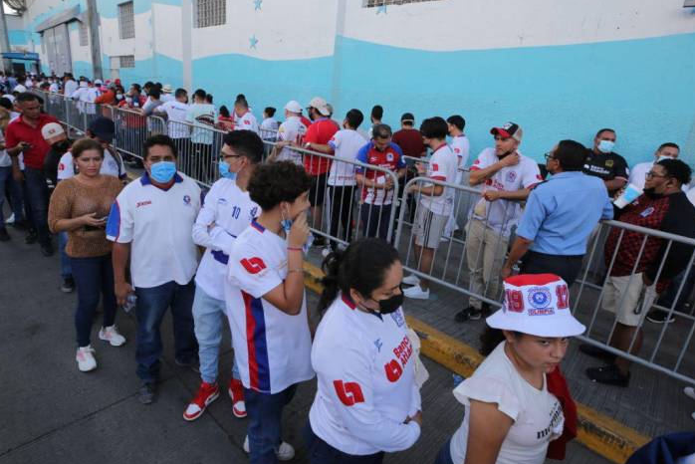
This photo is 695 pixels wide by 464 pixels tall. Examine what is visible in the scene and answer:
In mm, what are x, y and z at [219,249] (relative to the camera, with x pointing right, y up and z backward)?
(-825, -110, -2594)

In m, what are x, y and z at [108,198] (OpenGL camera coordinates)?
(-1.94, 0.27, -3.21)

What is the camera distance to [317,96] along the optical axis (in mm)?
9315

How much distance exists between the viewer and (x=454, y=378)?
358 centimetres

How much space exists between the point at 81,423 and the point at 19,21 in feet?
184

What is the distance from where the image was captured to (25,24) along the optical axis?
133 feet

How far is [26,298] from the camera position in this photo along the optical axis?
4.26 metres

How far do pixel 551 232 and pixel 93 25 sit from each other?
13003mm

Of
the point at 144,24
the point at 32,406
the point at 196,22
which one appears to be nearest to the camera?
the point at 32,406

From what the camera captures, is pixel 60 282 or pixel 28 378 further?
pixel 60 282

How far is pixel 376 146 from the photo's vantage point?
485 cm

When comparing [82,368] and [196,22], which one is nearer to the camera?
[82,368]

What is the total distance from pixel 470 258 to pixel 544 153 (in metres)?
2.88

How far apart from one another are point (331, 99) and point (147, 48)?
10.8 meters

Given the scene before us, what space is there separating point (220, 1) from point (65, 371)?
1199 centimetres

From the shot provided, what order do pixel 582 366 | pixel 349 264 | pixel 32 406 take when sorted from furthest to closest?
pixel 582 366
pixel 32 406
pixel 349 264

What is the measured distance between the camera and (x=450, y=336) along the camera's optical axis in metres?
3.96

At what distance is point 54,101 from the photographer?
11.7 meters

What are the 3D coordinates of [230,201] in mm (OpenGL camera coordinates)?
(-762, 200, -2614)

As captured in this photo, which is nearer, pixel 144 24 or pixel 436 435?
pixel 436 435

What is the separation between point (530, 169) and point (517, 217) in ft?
1.56

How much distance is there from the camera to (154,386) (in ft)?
10.3

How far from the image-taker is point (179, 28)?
529 inches
